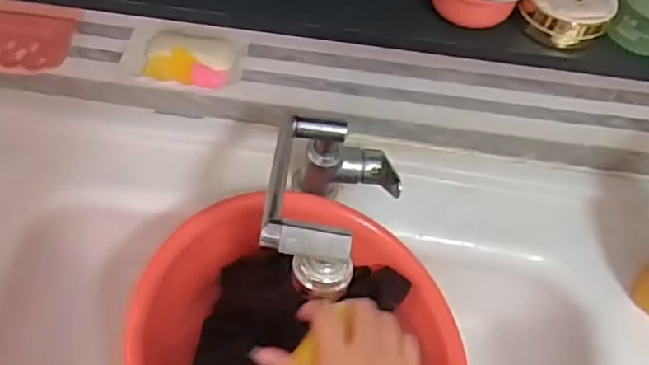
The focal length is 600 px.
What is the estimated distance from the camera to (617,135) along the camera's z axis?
2.417ft

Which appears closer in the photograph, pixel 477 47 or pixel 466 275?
pixel 477 47

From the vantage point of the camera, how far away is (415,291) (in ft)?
2.433

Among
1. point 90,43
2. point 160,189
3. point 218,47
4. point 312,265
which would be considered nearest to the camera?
point 312,265

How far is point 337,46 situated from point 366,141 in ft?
0.532

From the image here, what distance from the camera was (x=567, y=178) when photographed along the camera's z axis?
0.799 m

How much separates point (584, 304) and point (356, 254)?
271mm

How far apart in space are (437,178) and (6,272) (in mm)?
559

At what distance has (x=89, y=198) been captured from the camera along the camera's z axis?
0.741 metres

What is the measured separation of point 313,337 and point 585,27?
0.339 meters

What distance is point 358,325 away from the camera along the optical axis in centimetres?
48.0

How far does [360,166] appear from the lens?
0.699 metres

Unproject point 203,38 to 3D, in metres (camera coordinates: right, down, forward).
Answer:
(-0.135, -0.160, 0.649)

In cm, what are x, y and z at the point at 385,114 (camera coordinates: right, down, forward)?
(7.7, -9.0, 80.0)

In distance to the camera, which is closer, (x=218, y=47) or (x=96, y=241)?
(x=218, y=47)

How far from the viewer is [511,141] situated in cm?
79.2

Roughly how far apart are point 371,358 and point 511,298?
37.4 centimetres

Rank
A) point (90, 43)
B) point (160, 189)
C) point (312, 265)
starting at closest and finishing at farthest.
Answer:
point (312, 265) → point (90, 43) → point (160, 189)

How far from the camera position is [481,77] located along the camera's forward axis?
69.3 centimetres

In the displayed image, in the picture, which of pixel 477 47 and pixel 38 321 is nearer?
pixel 477 47

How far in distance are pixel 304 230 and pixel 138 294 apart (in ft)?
0.709

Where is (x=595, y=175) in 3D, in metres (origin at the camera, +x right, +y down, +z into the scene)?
(0.333, -0.011, 0.793)

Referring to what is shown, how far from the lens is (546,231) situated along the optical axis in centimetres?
81.2
